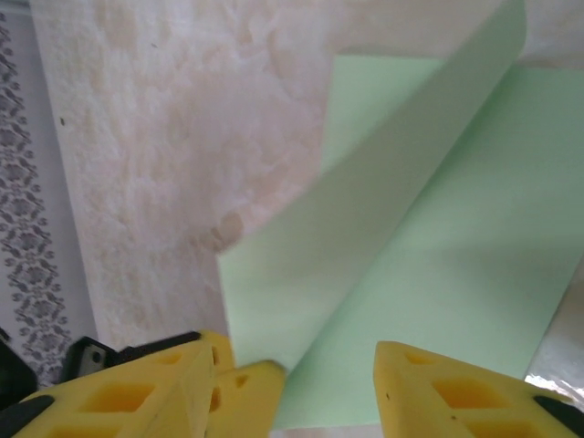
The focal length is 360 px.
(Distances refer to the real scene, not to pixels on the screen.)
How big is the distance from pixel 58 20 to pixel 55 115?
158 millimetres

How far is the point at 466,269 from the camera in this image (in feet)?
0.368

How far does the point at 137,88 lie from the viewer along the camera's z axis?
0.290 m

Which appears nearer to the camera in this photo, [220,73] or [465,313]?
[465,313]

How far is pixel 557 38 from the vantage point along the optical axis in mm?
87

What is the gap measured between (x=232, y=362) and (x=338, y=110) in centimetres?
11.1

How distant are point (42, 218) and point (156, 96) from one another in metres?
0.462

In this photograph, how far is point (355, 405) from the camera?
0.519 feet

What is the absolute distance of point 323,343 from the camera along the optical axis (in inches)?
6.59

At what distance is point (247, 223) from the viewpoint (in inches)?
7.89

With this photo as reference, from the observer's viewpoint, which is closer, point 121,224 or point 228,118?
point 228,118

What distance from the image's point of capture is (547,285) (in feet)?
0.316

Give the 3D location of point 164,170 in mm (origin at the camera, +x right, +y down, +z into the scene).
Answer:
(-98, -40, 274)

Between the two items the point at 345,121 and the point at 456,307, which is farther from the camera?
the point at 345,121

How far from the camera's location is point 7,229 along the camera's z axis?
0.567 metres

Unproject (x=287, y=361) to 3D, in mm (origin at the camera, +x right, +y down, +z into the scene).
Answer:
(-2, 59, 151)

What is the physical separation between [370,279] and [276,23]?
4.65 inches

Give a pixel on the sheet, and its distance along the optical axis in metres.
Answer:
(438, 229), 0.117 metres
